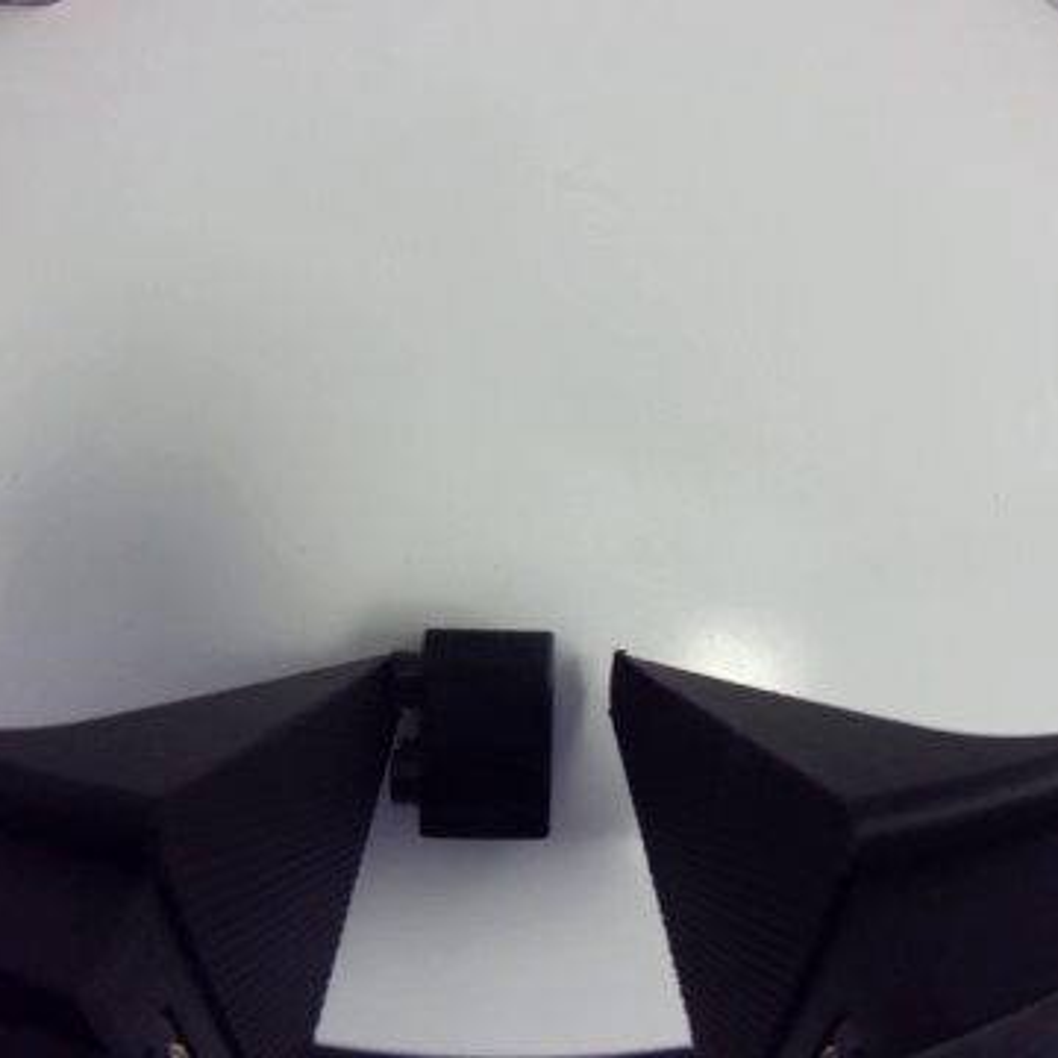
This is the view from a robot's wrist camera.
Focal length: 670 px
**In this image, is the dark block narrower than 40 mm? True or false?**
true

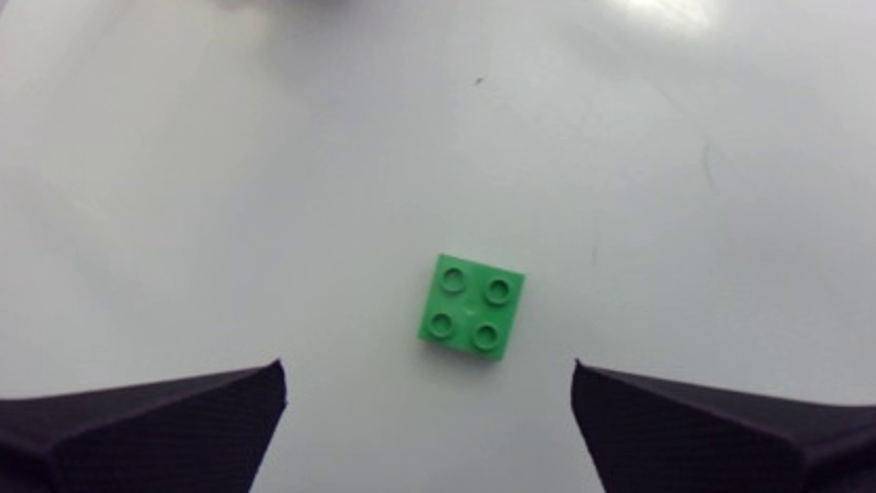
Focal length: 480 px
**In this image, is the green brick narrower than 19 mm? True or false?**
false

